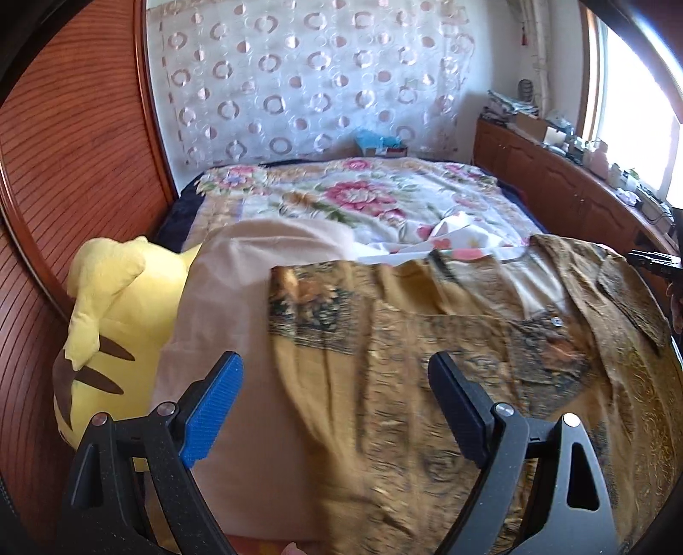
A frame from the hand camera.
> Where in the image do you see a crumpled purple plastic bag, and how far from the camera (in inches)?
Not found
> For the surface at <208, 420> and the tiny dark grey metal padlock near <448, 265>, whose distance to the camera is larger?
No tiny dark grey metal padlock in this image
> how far away is the surface at <276, 345> from the camera in this shot
(in inches)
5.6
> what is distance of the whole yellow plush toy near <111, 325> to the camera
(in inches)
10.4
> Let me know the depth of the surface at <220, 129>. (in inches)
56.7
> At which pixel can you see a flowered quilt, and how far away, in inches?
<350, 197>, 35.6 inches
